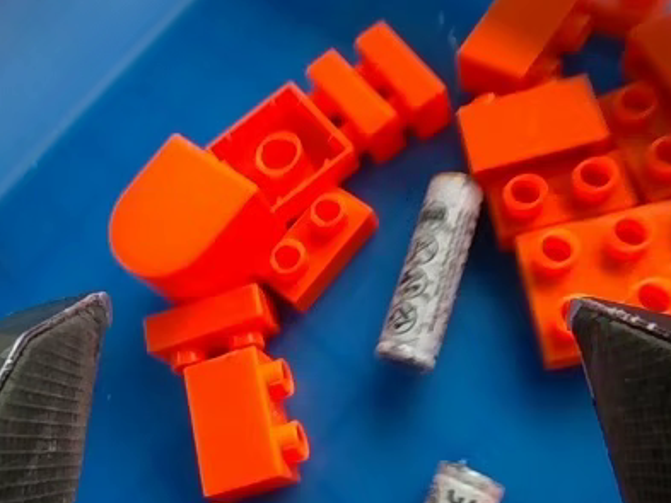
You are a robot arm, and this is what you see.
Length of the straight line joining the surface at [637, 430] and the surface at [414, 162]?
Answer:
The 3D distance between the surface at [637, 430] and the surface at [414, 162] comes to 107 millimetres.
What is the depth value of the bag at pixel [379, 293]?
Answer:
I can't spot any bag.
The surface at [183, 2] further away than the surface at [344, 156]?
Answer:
Yes
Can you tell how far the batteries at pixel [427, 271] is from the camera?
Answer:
The batteries at pixel [427, 271] has a depth from the camera of 155 millimetres.
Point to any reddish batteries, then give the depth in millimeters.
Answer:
I can't find the reddish batteries in this picture.
